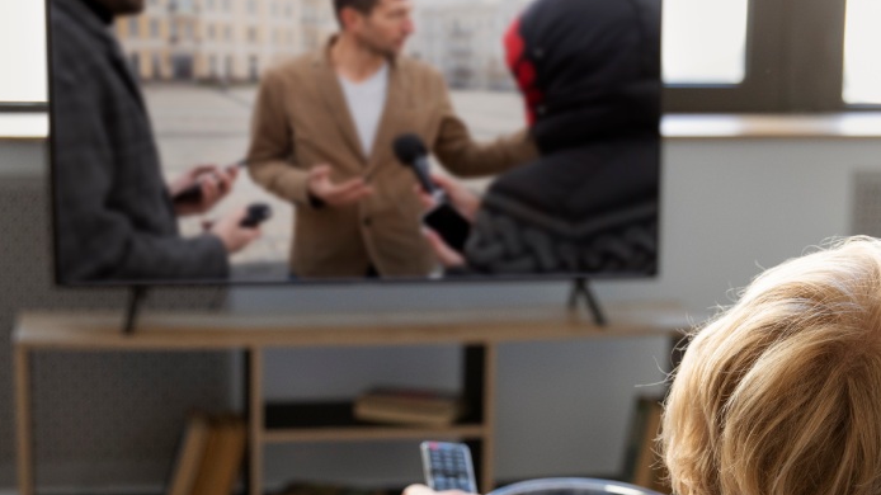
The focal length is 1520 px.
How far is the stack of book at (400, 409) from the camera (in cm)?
342.6
